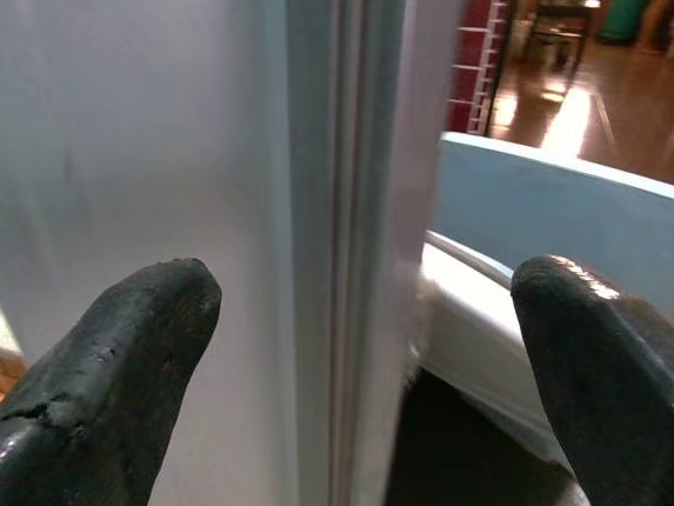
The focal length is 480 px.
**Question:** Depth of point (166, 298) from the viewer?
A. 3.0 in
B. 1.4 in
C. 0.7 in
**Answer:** A.

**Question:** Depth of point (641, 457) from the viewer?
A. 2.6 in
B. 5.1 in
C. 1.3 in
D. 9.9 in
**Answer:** A.

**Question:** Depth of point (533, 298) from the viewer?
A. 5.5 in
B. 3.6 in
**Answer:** B.

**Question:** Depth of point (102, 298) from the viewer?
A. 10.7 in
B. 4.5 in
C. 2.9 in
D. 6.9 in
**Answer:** C.

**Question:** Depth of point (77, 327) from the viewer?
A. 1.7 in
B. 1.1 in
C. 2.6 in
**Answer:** C.

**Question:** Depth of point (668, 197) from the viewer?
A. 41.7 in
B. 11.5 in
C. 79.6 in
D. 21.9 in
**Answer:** D.

